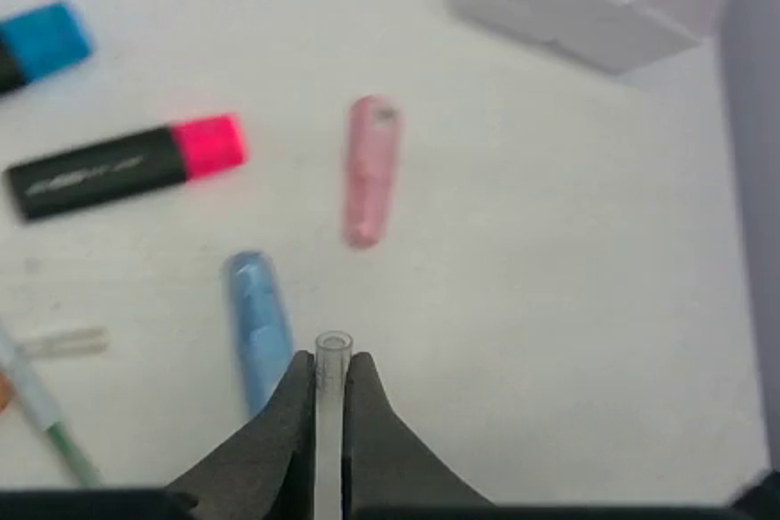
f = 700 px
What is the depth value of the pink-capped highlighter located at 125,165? I'd say 30.0 centimeters.
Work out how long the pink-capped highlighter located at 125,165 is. Best guess, 10.4 centimeters.
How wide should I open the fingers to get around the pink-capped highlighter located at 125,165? Looks like 2.6 centimeters.
